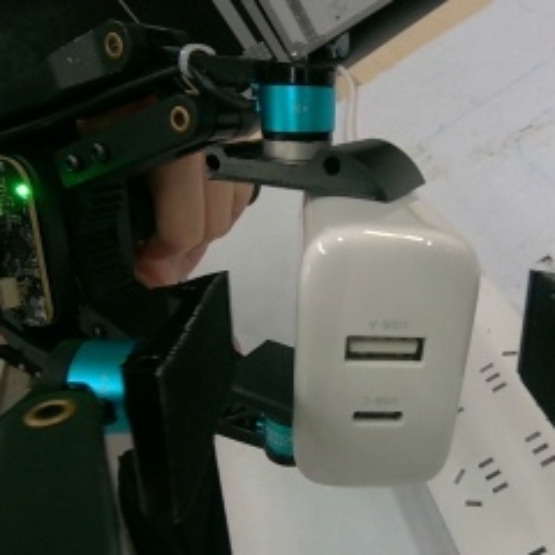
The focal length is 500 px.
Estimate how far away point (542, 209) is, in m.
0.34
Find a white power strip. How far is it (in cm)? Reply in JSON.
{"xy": [521, 507], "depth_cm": 22.2}
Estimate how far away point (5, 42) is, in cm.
162.0
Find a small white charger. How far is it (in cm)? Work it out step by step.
Location: (389, 274)
Edge pixels: (296, 336), (467, 344)
Apparent size = sqrt((467 - 296)^2 + (344 - 336)^2) = 171 px
Actual size: about 3.0 cm
Distance from the camera = focal length * actual size / apparent size = 500 * 3.0 / 171 = 8.8 cm
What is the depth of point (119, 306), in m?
0.14
